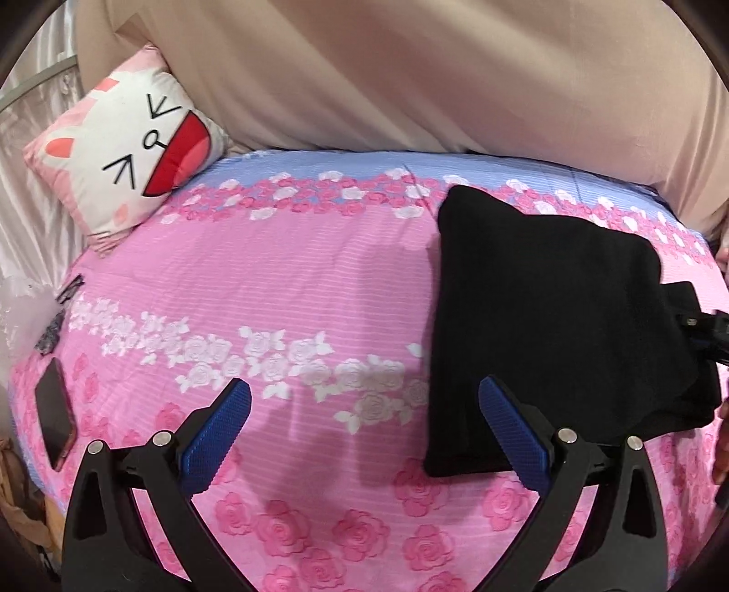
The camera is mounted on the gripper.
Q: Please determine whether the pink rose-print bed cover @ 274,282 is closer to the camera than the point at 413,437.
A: No.
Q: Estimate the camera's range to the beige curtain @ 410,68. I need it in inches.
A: The camera is 11.2 inches from the beige curtain @ 410,68.
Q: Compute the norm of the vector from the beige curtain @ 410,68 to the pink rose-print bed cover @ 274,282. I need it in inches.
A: 13.1 inches
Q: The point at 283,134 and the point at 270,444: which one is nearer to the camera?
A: The point at 270,444 is nearer.
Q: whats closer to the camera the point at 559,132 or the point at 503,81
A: It's the point at 503,81.
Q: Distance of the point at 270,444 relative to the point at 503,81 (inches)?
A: Looks like 18.3 inches.
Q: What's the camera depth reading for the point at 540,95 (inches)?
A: It's 9.9 inches away.
